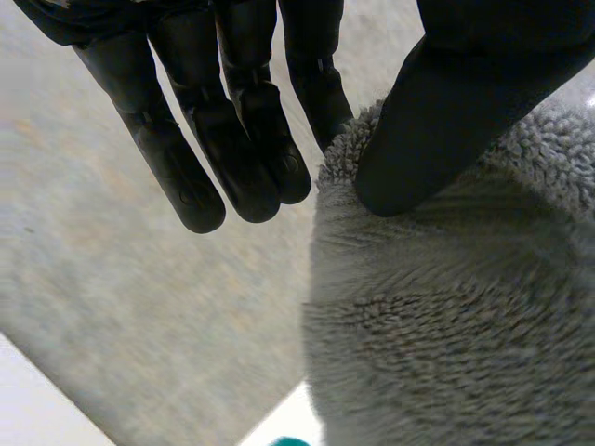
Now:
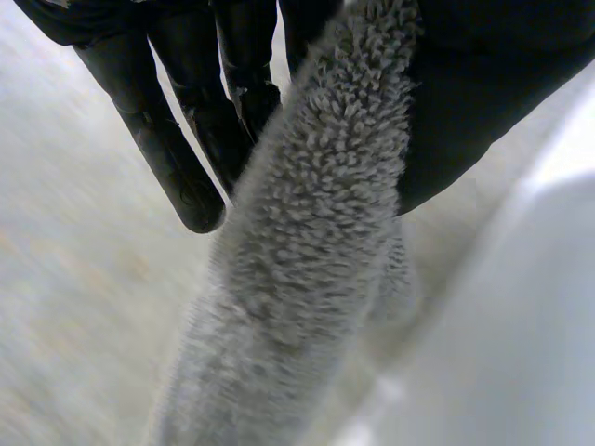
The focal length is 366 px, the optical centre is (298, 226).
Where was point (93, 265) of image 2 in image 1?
[120, 173]
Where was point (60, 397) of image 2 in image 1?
[84, 285]
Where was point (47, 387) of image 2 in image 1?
[73, 276]
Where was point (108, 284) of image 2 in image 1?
[132, 193]
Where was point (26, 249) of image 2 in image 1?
[58, 149]
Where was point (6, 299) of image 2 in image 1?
[38, 193]
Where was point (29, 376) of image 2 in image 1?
[57, 264]
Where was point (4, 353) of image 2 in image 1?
[35, 240]
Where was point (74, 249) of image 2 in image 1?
[103, 156]
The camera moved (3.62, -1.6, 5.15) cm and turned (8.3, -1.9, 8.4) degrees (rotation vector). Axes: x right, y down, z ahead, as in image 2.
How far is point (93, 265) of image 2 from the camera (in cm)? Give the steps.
Same point in image 1: (120, 173)
Lens distortion: small
With the camera's turn undone = (120, 173) rotated by (-8.3, 1.9, -8.4) degrees = (134, 252)
Parallax in x = 134 − 93 = 41 px
Pixels from centre = 134 − 298 = -164 px
Depth = (focal length × move right − pixels from centre × move ahead) ÷ parallax = (366 × 3.62 − (-164) × 5.15) ÷ 41 = (1324.92 − (-844.6)) ÷ 41 = 2169.52 ÷ 41 = 52.9 cm
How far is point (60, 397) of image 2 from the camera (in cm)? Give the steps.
Same point in image 1: (84, 285)
Lens distortion: small
With the camera's turn undone = (84, 285) rotated by (-8.3, 1.9, -8.4) degrees = (107, 370)
Parallax in x = 107 − 60 = 47 px
Pixels from centre = 107 − 298 = -191 px
Depth = (focal length × move right − pixels from centre × move ahead) ÷ parallax = (366 × 3.62 − (-191) × 5.15) ÷ 47 = (1324.92 − (-983.65)) ÷ 47 = 2308.57 ÷ 47 = 49.1 cm
